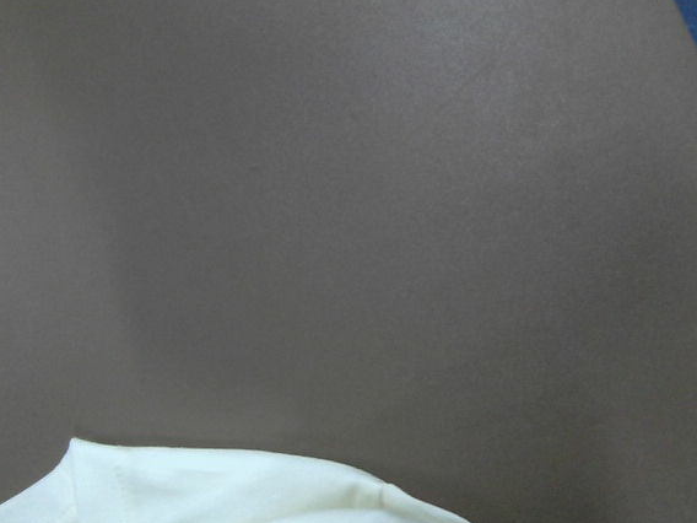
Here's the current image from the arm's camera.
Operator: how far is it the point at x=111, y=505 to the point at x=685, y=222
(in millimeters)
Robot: 250 mm
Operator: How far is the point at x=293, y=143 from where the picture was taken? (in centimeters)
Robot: 23.7 cm
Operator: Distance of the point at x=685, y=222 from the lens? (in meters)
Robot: 0.200 m
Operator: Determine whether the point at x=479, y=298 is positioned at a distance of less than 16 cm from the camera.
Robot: No
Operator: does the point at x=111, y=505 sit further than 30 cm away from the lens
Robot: No
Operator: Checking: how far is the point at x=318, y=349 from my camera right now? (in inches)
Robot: 8.9 in
